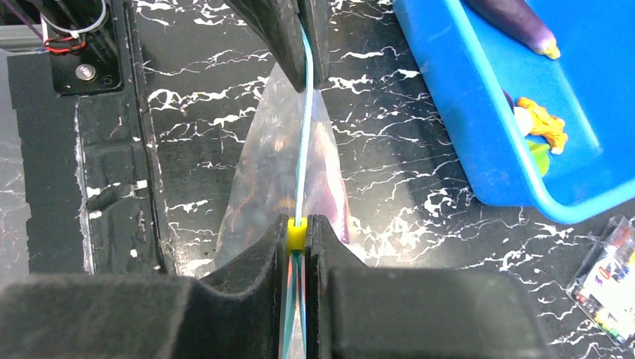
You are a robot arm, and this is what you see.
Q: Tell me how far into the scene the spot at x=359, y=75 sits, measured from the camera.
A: Approx. 17.4 inches.
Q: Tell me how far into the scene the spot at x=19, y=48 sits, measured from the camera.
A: Approx. 14.2 inches.
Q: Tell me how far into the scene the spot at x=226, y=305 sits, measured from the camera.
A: Approx. 1.8 inches.
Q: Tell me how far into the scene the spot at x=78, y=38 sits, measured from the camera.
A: Approx. 14.4 inches.
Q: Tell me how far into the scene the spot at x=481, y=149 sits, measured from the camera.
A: Approx. 15.2 inches.
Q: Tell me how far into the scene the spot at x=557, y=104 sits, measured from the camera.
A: Approx. 19.5 inches.
